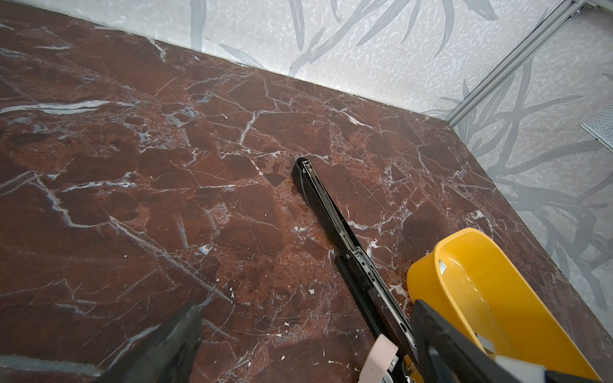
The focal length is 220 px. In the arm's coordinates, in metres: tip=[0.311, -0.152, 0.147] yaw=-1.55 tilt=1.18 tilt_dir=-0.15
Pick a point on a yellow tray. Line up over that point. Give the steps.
Yellow tray: pixel (467, 280)
Where the gripper would land: (245, 346)
Offset right in the picture ≈ 0.339 m
Offset up in the picture ≈ 0.090 m
Picture right, in the arm's axes = (cos(yaw), sin(yaw)) = (cos(-1.55), sin(-1.55)) = (0.021, -1.000)
Picture up, in the arm's axes = (-sin(yaw), cos(yaw)) = (1.000, 0.021)
Move = offset right × picture right + offset up × picture up = 0.339 × (0.021, -1.000) + 0.090 × (1.000, 0.021) = (0.097, -0.337) m
New position = tip + move = (0.311, -0.152) + (0.097, -0.337) = (0.408, -0.489) m
Length of the move = √(0.097² + (-0.337)²) = 0.351 m
Lined up to begin with (within 0.02 m)? 0.351 ≥ 0.02, so no
